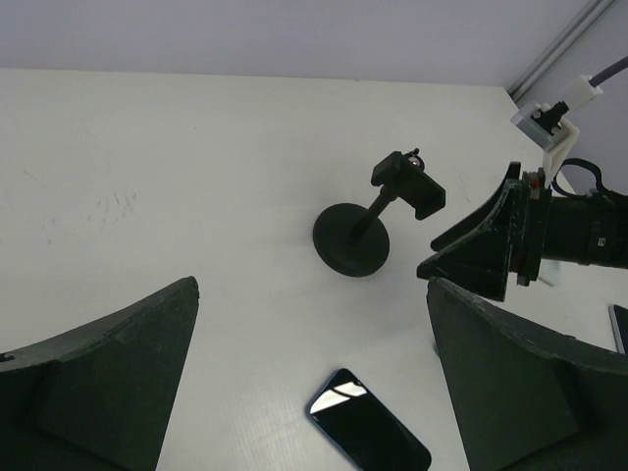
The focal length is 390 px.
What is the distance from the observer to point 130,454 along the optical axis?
0.096m

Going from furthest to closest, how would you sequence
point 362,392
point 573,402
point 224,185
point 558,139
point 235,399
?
1. point 224,185
2. point 362,392
3. point 235,399
4. point 558,139
5. point 573,402

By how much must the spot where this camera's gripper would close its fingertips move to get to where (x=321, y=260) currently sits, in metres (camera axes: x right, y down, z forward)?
(0.008, 0.008, 0.366)

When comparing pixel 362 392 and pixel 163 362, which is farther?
pixel 362 392

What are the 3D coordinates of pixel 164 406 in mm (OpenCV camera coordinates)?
(-46, 50, 116)

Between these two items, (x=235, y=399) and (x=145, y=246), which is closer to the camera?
(x=235, y=399)

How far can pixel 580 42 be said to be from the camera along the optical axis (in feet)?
2.572

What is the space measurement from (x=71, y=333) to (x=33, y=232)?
1.360ft

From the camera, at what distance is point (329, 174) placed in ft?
1.944

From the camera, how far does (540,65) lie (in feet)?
2.774

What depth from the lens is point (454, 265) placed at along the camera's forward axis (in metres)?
0.335

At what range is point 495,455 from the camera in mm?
94

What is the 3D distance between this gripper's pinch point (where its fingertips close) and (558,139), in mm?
264

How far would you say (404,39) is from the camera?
0.682 meters

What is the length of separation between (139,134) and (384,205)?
34.3 cm

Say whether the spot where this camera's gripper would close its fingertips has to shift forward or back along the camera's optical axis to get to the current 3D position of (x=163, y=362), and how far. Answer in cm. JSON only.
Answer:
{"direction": "back", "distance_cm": 3.4}

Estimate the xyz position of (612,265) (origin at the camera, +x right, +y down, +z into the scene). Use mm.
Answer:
(237, 19, 304)

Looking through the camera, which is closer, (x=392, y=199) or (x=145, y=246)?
(x=392, y=199)

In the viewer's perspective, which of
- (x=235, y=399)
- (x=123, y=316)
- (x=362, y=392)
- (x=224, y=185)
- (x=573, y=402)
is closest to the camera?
(x=573, y=402)

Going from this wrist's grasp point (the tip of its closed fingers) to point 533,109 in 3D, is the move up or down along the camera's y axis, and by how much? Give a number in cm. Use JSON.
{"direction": "up", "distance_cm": 12.2}

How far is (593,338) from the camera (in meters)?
0.602

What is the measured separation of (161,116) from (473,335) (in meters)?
0.551

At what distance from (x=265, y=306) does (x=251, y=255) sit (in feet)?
0.224

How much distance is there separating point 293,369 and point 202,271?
15.7 cm

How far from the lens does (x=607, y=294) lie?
0.663 m

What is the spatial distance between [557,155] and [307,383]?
33.2 centimetres

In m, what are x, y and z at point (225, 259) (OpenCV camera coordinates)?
(-0.112, 0.022, 0.474)
